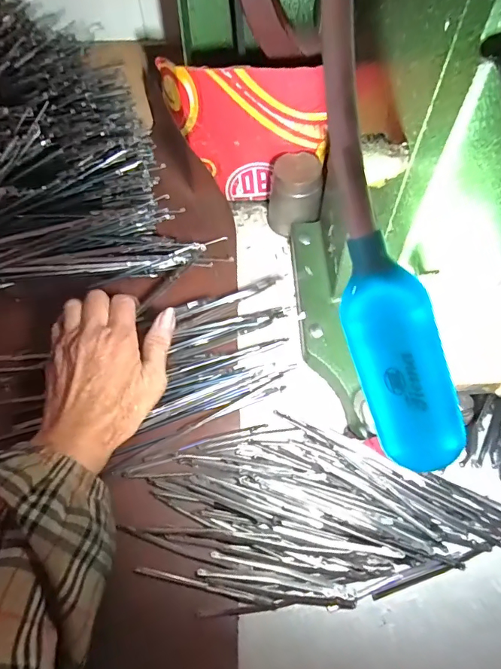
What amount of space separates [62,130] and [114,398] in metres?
0.260

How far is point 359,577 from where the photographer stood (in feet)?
0.952

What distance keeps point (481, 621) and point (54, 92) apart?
1.780 ft

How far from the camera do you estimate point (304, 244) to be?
1.375 ft

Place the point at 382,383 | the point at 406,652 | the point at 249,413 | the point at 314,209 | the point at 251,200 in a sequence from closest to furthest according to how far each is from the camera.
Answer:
1. the point at 382,383
2. the point at 406,652
3. the point at 249,413
4. the point at 314,209
5. the point at 251,200

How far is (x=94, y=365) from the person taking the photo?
32.2cm

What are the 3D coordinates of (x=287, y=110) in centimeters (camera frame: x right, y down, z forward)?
(3.4, -20.5, 40.0)

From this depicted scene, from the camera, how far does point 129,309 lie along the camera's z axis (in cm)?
36.0

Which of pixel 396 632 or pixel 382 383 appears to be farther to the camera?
pixel 396 632

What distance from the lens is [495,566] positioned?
29.6 cm

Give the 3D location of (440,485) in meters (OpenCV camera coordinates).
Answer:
(0.137, 0.109, 0.316)

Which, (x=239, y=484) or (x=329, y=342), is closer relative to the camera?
(x=239, y=484)

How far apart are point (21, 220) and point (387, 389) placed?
38.4 centimetres

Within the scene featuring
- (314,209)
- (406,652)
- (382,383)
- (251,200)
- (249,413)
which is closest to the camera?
(382,383)

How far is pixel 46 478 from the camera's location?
0.263 m

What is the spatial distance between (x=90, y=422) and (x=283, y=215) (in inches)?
10.80

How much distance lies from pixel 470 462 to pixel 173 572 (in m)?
0.232

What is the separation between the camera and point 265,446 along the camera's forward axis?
334 millimetres

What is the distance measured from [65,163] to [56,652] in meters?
0.376

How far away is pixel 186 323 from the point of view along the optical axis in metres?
0.384

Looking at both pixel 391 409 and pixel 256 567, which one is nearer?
pixel 391 409

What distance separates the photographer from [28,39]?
399mm

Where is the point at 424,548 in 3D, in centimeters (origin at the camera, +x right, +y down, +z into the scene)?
(11.9, 14.5, 29.8)
